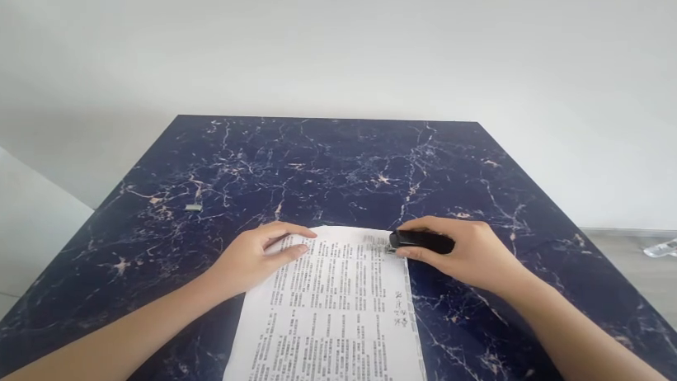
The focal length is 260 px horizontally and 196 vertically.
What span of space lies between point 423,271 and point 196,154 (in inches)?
20.82

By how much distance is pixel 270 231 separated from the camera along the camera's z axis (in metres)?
0.31

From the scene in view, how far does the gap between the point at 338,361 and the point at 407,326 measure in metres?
0.10

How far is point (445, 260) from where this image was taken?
282 millimetres

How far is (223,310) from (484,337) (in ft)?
1.03

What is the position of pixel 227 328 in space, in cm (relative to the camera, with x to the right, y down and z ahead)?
(-12.9, 21.1, 26.4)

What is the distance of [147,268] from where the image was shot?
32.5cm

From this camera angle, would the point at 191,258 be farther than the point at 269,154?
No

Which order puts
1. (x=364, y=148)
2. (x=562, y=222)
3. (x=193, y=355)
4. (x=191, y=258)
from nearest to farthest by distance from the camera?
(x=193, y=355), (x=191, y=258), (x=562, y=222), (x=364, y=148)

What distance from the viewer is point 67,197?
795 mm

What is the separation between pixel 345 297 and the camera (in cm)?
30.4

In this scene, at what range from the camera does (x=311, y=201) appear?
0.45 metres

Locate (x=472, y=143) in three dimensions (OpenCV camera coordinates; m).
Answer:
(0.321, -0.146, 0.655)

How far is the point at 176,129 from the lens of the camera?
0.63m

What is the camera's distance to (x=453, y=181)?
0.53 metres

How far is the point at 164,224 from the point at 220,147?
0.27 metres

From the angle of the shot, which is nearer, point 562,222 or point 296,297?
point 296,297

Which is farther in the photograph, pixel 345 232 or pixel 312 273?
pixel 345 232

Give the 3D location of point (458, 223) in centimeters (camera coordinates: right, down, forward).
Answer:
(13.4, 5.0, 28.6)

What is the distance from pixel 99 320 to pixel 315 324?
0.26 m

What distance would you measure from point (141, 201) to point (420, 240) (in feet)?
1.51

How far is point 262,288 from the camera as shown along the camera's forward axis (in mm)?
296

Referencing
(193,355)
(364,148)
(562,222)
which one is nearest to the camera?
(193,355)
